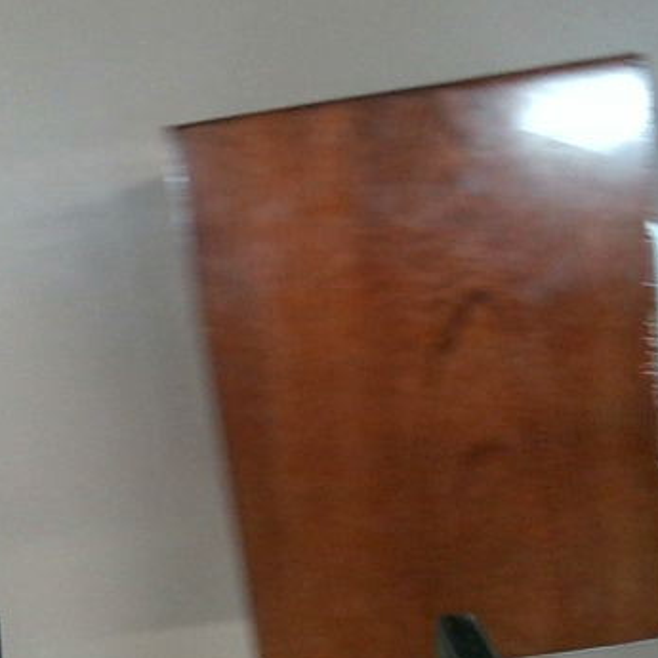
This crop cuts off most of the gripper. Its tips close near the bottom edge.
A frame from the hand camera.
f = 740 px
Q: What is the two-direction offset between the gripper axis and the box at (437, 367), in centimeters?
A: 10.9 centimeters right, 4.3 centimeters up.
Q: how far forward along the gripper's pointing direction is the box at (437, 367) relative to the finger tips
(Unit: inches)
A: 10.3 inches.
